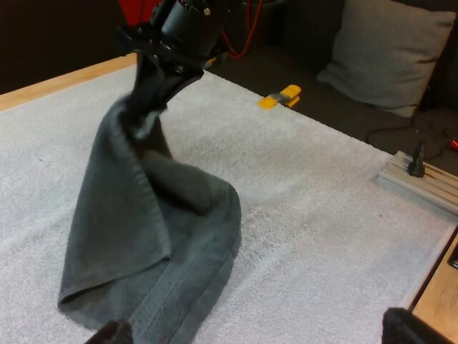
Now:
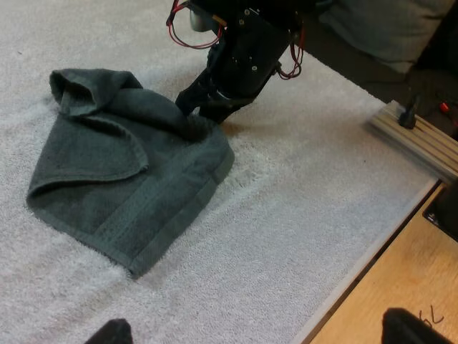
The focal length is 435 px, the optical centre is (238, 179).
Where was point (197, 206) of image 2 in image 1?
[220, 285]
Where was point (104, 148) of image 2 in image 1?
[126, 240]
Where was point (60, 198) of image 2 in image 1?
[88, 296]
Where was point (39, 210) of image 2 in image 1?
[70, 311]
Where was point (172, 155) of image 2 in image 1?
[191, 237]
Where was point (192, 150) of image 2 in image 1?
[210, 229]
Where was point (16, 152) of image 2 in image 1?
[44, 255]
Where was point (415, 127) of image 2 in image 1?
[425, 174]
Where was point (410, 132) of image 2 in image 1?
[421, 180]
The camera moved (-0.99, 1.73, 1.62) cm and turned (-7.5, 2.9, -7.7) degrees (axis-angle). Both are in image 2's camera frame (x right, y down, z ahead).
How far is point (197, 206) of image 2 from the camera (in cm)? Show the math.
In image 1: (220, 285)
Lens distortion: small
Without the rotation = (220, 285) rotated by (7.5, -2.9, 7.7) degrees = (189, 222)
Shift in y = 222 − 206 = 16 px
Pixels from centre = 222 − 179 = 43 px
Depth = (focal length × move down − pixels from centre × move ahead) ÷ shift = (435 × 1.73 − 43 × 1.62) ÷ 16 = (752.55 − 69.66) ÷ 16 = 682.89 ÷ 16 = 42.7 cm
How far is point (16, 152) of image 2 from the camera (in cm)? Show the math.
In image 1: (44, 255)
Lens distortion: small
Without the rotation = (44, 255) rotated by (7.5, -2.9, 7.7) degrees = (14, 170)
Shift in y = 170 − 152 = 18 px
Pixels from centre = 170 − 179 = -9 px
Depth = (focal length × move down − pixels from centre × move ahead) ÷ shift = (435 × 1.73 − (-9) × 1.62) ÷ 18 = (752.55 − (-14.58)) ÷ 18 = 767.13 ÷ 18 = 42.6 cm
